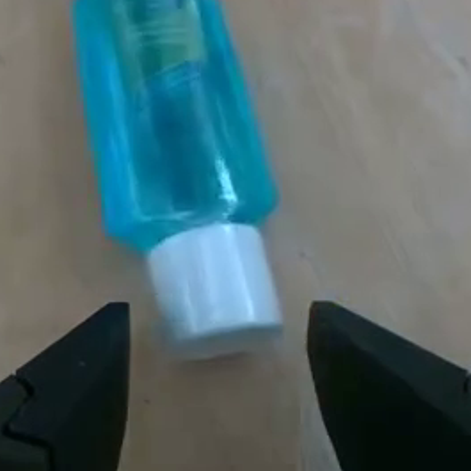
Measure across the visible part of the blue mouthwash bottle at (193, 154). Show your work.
Real size ≈ 3.4 cm
Edge pixels: (100, 182), (259, 136)
Size in pixels = √((259 − 100)² + (182 − 136)²) = 166 px
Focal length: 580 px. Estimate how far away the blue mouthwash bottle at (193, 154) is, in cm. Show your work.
Depth = focal length × real size ÷ size in pixels = 580 × 3.4 ÷ 166 = 11.9 cm
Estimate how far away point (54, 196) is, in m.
0.134
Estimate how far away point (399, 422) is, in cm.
7.2
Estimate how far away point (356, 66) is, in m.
0.142
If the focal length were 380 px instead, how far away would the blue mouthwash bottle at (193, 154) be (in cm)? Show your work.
Depth = focal length × real size ÷ size in pixels = 380 × 3.4 ÷ 166 = 7.8 cm
